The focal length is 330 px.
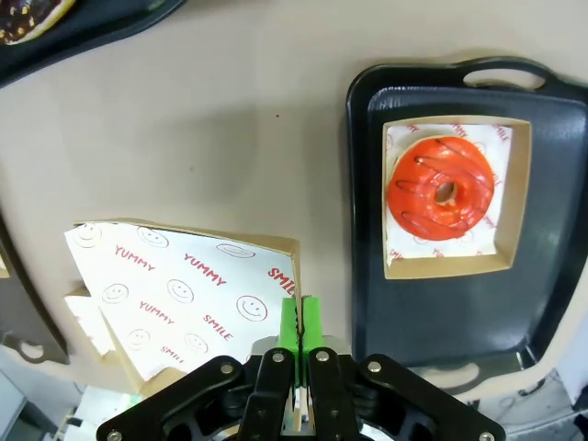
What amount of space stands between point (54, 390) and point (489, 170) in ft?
11.784

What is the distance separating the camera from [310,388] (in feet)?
0.300

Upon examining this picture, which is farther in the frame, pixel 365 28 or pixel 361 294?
pixel 361 294

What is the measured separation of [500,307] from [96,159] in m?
0.499

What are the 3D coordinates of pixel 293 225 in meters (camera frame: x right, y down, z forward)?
(-0.001, -0.002, 0.326)

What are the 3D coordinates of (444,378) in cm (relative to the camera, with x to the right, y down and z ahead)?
(21.3, 21.5, 41.0)

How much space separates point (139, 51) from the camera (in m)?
0.253

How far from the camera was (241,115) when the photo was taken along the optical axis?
0.279 metres

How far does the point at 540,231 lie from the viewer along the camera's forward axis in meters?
0.298

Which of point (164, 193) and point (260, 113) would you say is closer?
point (260, 113)

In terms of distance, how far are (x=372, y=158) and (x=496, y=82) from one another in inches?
5.33

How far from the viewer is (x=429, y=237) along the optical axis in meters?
0.275

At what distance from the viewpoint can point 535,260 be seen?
0.317 m

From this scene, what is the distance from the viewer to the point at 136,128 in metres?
0.289

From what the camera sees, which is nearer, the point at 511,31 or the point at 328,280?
the point at 511,31

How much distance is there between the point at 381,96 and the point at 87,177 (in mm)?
312

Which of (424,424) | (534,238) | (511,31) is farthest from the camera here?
(534,238)

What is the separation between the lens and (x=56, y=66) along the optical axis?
259 mm

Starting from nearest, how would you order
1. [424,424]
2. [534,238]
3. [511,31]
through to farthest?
[424,424] < [511,31] < [534,238]

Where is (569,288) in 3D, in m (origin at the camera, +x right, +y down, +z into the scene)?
(0.340, 0.075, 0.309)

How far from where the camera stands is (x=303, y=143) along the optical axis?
287mm

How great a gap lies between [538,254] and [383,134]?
246mm

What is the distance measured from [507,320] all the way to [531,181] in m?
0.193
